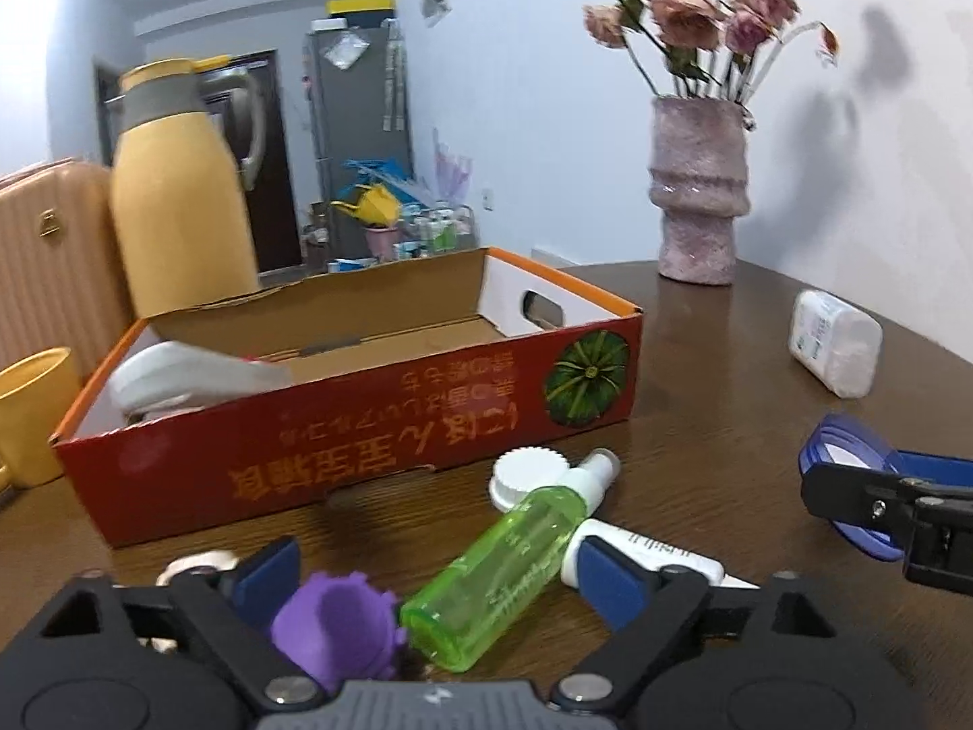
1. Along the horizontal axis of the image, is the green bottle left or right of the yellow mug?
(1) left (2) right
2
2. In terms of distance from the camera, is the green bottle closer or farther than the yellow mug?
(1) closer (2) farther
1
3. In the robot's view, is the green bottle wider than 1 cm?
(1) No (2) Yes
2
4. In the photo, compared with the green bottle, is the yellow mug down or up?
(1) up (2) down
1
